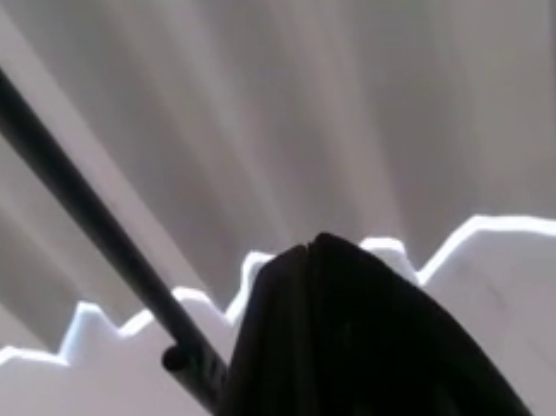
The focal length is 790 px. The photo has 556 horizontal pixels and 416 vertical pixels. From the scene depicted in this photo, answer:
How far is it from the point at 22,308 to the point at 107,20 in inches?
26.23

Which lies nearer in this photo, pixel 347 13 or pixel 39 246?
pixel 347 13

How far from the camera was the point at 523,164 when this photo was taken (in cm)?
125.2

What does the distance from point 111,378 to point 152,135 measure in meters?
0.559

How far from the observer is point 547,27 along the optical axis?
102.2 cm

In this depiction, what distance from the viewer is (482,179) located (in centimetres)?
127.8

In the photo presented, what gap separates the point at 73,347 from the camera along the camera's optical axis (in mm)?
1492

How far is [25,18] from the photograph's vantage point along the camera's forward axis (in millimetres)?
894

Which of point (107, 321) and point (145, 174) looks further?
point (107, 321)

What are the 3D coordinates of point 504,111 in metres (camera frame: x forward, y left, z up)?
(1.154, -0.323, 0.134)

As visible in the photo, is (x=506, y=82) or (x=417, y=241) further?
(x=417, y=241)

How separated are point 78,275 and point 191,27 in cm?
61.5

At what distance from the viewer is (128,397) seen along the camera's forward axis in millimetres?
1406

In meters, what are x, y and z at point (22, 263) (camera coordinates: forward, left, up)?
(1.342, 0.442, -0.098)

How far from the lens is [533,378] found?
1258mm

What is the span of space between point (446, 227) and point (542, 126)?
0.819 ft

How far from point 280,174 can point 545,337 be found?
523mm

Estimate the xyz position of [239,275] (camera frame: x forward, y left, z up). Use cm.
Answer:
(139.6, 6.8, -12.3)

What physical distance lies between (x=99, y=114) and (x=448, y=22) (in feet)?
1.489

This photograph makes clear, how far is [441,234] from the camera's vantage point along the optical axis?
4.489 ft

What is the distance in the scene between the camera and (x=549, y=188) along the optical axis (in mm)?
1300
